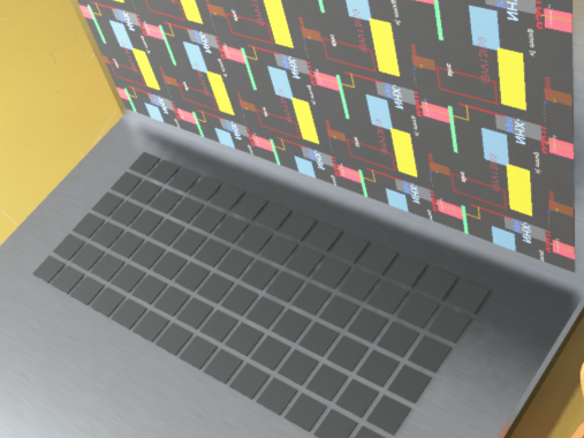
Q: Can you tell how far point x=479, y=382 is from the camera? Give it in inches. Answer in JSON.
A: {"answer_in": 17.3}
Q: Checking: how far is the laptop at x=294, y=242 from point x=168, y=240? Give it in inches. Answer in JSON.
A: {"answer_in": 3.2}
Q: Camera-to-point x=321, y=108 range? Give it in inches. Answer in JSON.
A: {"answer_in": 19.4}
